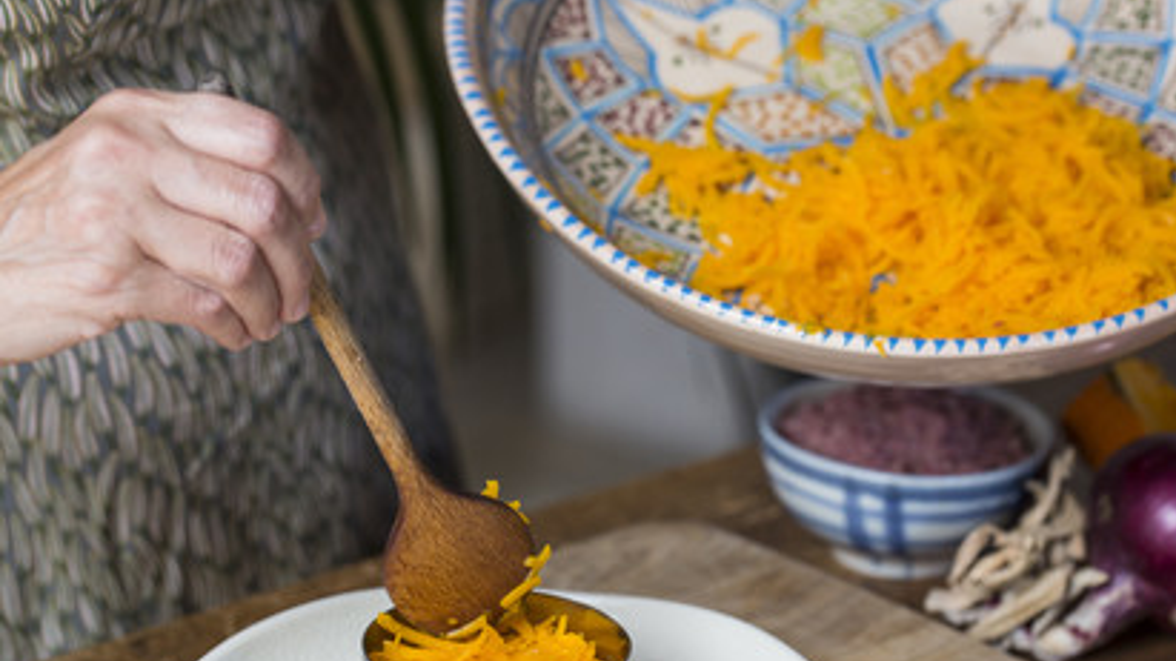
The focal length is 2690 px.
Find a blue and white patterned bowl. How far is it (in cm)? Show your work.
Pixel: (888, 499)
Edges: (773, 490), (1022, 496)
Span in pixels = sqrt((1022 - 773)^2 + (496 - 490)^2) = 249 px
Actual span: about 10.5 cm
Depth = focal length * actual span / span in pixels = 2690 * 10.5 / 249 = 113.4 cm
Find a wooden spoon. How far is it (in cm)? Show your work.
Pixel: (430, 516)
Edges: (316, 264), (484, 613)
Span in pixels = sqrt((484 - 316)^2 + (613 - 264)^2) = 387 px
Actual span: about 13.4 cm
Depth = focal length * actual span / span in pixels = 2690 * 13.4 / 387 = 93.1 cm
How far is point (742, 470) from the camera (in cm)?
128.1
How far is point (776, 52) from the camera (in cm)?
118.7
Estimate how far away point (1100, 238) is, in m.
1.087
